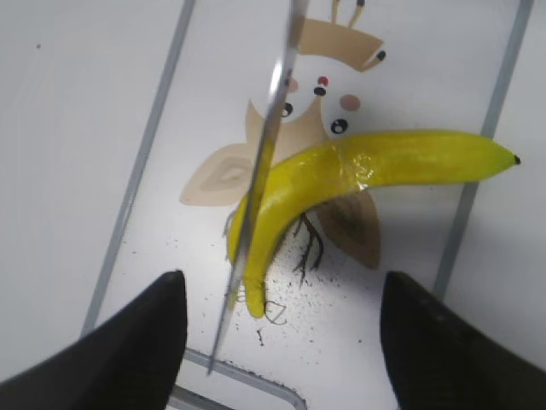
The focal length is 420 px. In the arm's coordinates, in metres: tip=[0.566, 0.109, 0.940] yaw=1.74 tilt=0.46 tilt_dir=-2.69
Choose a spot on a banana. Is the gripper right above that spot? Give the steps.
Banana: at (351, 164)
Where the gripper would land: (312, 260)
Offset right in the image ≈ 0.024 m
Offset up in the image ≈ 0.060 m
Image right, in the arm's axes = (cos(yaw), sin(yaw)) = (cos(1.74), sin(1.74)) = (-0.168, 0.986)
Image up, in the arm's axes = (-sin(yaw), cos(yaw)) = (-0.986, -0.168)
Move = offset right * image right + offset up * image up = 0.024 * (-0.168, 0.986) + 0.060 * (-0.986, -0.168) = (-0.063, 0.014) m
New position = tip + move = (0.566, 0.109) + (-0.063, 0.014) = (0.503, 0.123) m
Length of the move = sqrt((-0.063)^2 + 0.014^2) = 0.065 m
Lined up (within 0.02 m)? 0.065 >= 0.02, so no
